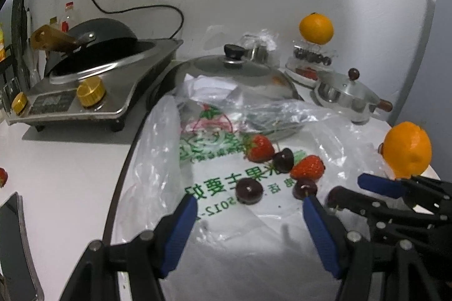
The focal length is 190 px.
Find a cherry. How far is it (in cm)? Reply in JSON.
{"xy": [248, 191], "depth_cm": 18.4}
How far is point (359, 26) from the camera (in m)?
0.506
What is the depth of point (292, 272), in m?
0.141
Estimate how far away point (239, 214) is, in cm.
18.4
